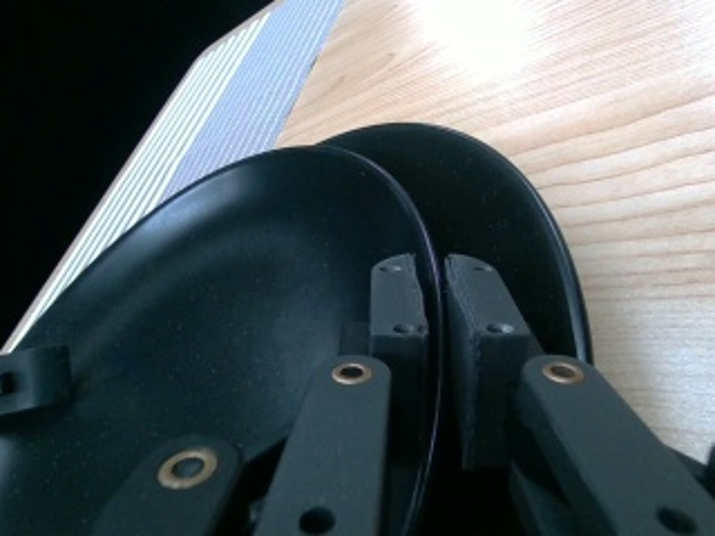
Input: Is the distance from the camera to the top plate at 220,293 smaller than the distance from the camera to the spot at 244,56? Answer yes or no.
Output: yes
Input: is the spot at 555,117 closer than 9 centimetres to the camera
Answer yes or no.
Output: no
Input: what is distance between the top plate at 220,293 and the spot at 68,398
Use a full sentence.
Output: The estimated distance from the spot at 68,398 to the top plate at 220,293 is 76 millimetres.
